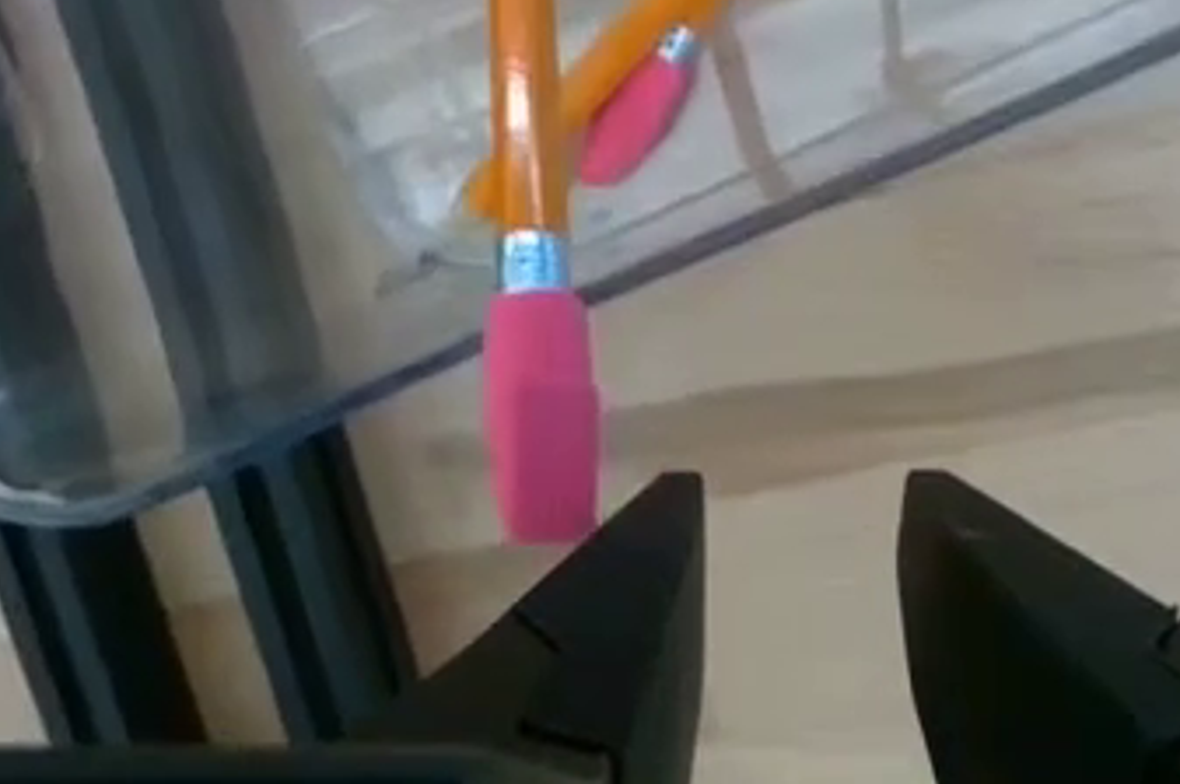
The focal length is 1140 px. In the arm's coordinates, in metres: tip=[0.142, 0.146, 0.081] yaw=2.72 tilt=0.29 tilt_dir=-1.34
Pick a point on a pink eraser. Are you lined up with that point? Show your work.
Pink eraser: pixel (635, 120)
Spot straight below the gripper: (851, 390)
Error right in the image: about -0.038 m
Error up in the image: about 0.048 m
Image right, in the arm's axes = (cos(yaw), sin(yaw)) = (cos(2.72), sin(2.72)) = (-0.912, 0.409)
Image up, in the arm's axes = (-sin(yaw), cos(yaw)) = (-0.409, -0.912)
Move = error right * image right + error up * image up = -0.038 * (-0.912, 0.409) + 0.048 * (-0.409, -0.912) = (0.015, -0.059) m
New position = tip + move = (0.142, 0.146) + (0.015, -0.059) = (0.157, 0.087) m
Distance to move = sqrt(0.015^2 + (-0.059)^2) = 0.061 m
Lined up (within 0.02 m)? 0.061 >= 0.02, so no
